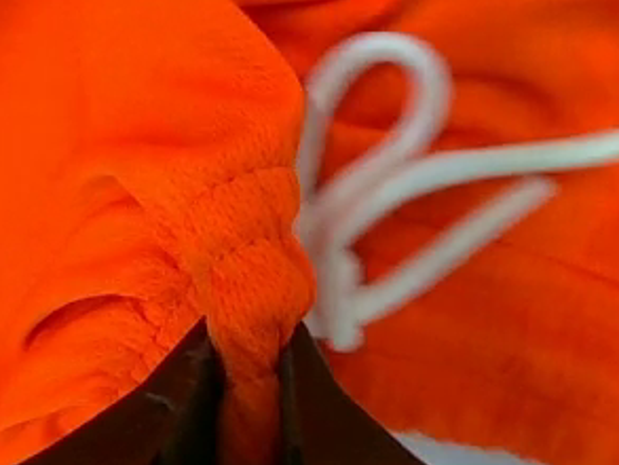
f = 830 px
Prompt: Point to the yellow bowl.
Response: I don't see the yellow bowl anywhere in the frame.

Prompt: Where in the image can you see a thin white drawstring?
Response: (406, 170)

